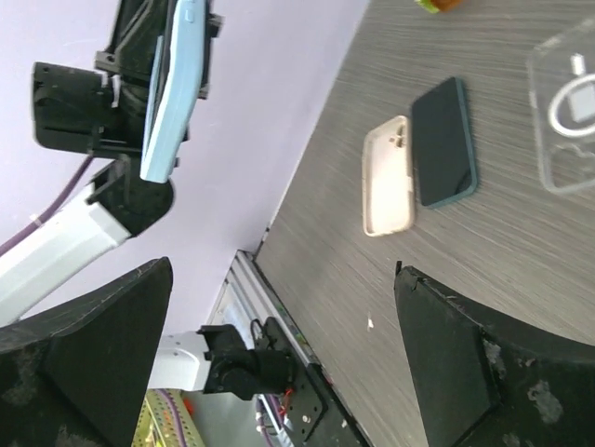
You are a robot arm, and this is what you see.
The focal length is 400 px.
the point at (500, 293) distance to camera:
372 mm
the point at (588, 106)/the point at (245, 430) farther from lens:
the point at (245, 430)
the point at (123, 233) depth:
379 mm
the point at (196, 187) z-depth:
753 mm
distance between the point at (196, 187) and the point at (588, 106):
600 mm
